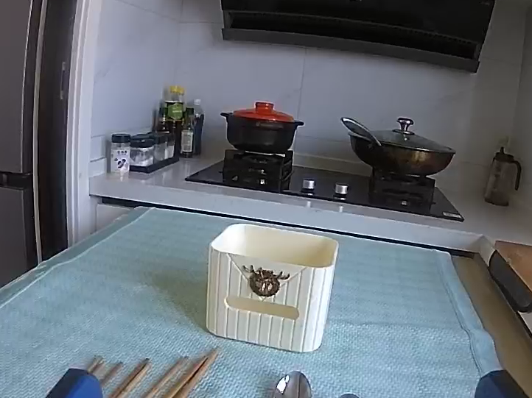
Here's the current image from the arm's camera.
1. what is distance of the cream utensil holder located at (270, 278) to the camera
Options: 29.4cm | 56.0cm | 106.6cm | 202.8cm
56.0cm
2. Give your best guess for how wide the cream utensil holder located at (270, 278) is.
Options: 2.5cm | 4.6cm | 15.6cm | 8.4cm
15.6cm
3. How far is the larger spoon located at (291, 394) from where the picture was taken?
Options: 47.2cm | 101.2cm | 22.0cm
47.2cm
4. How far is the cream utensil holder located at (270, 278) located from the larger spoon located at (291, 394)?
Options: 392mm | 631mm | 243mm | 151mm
151mm
